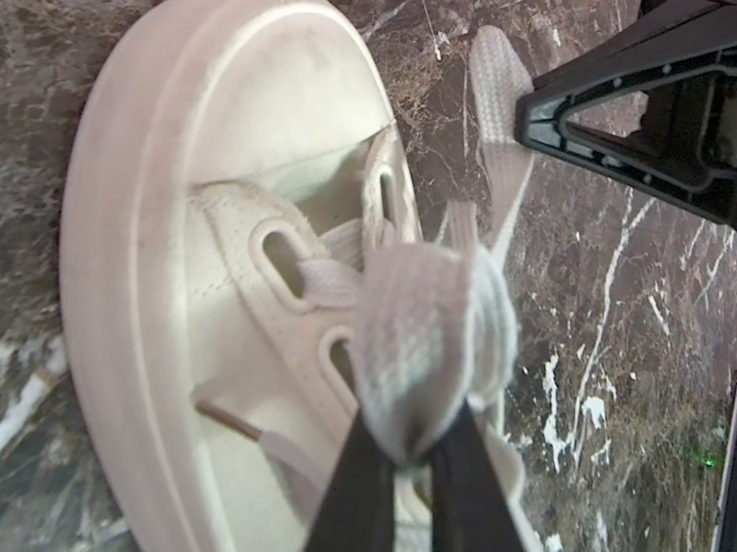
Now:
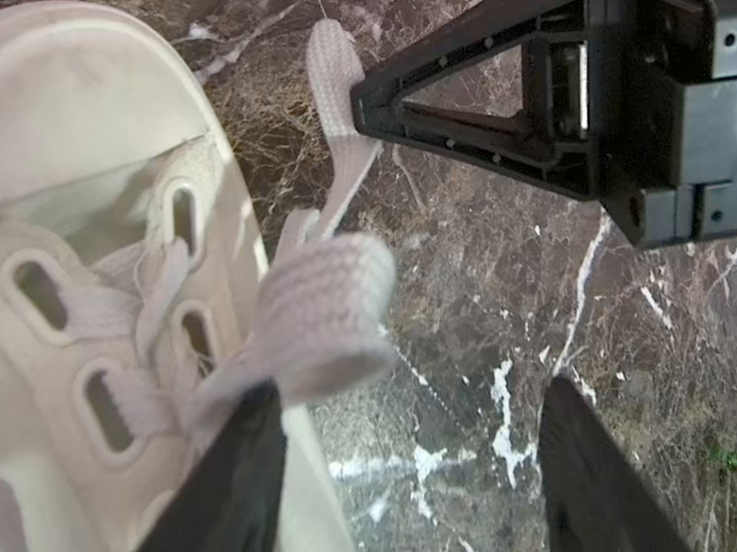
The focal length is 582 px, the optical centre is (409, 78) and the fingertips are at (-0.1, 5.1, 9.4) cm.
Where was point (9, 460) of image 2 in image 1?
[260, 416]
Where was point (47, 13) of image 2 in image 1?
out of view
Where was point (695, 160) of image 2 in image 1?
out of view
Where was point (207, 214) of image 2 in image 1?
[398, 199]
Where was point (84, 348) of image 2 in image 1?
[324, 316]
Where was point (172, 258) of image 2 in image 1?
[387, 239]
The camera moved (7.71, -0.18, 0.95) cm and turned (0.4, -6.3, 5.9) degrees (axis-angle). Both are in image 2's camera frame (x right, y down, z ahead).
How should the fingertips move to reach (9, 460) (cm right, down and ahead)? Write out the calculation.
Same point in image 1: (260, 416)
Lens distortion: small
Without the rotation = (260, 416) rotated by (-0.4, 6.3, -5.9) degrees = (361, 425)
Disparity in x = 361 − 9 = 352 px
Pixels from centre = 361 − 409 = -48 px
Depth = (focal length × move right − pixels from centre × move ahead) / disparity = (582 × 7.71 − (-48) × 0.95) / 352 = (4487.22 − (-45.6)) / 352 = 4532.82 / 352 = 12.9 cm
Right of the camera ≈ -8.9 cm
Down from the camera ≈ 7.9 cm
Offset = (right, down, depth) − fingertips = (-8.9, 7.9, 12.9) − (-0.1, 5.1, 9.4) = (-8.8, 2.8, 3.5) cm
If I closed now, would that point be between the fingertips? no
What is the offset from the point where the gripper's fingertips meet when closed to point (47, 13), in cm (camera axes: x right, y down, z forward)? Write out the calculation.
Same point in image 1: out of view, so can't triangulate
Estimated depth ≈ 15.7 cm
Right of the camera = (x − centre x) × depth / focal length = (47 − 409) × 15.7 / 582 = -9.8 cm
Down from the camera = (y − centre y) × depth / focal length = (13 − 78) × 15.7 / 582 = -1.8 cm
Offset = (right, down, depth) − fingertips = (-9.8, -1.8, 15.7) − (-0.1, 5.1, 9.4) = (-9.7, -6.9, 6.3) cm
If I closed now, would that point be between the fingertips? no
